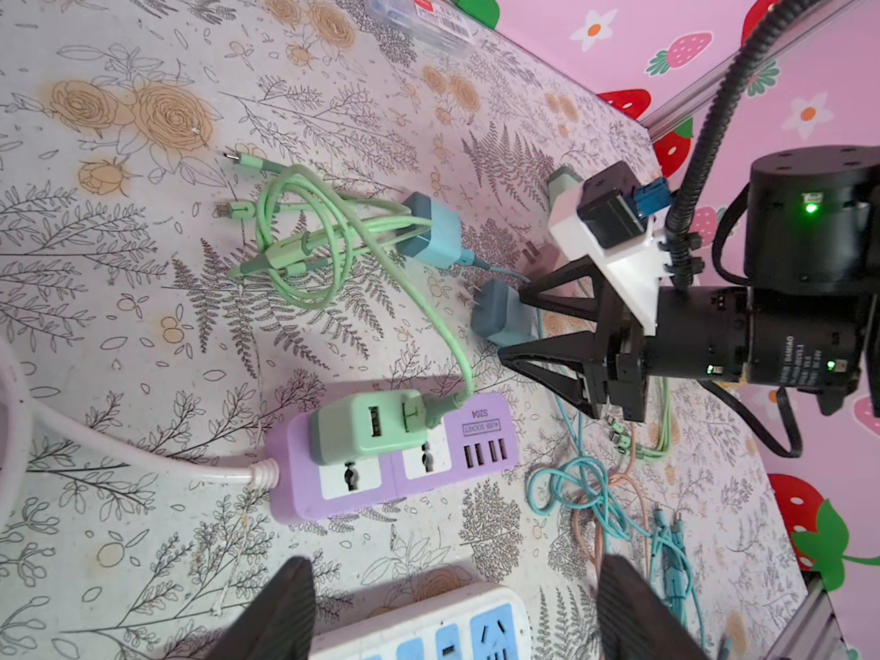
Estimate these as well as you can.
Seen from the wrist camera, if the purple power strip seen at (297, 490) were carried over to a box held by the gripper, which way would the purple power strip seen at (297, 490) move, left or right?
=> right
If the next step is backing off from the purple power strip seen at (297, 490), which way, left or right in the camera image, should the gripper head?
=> right
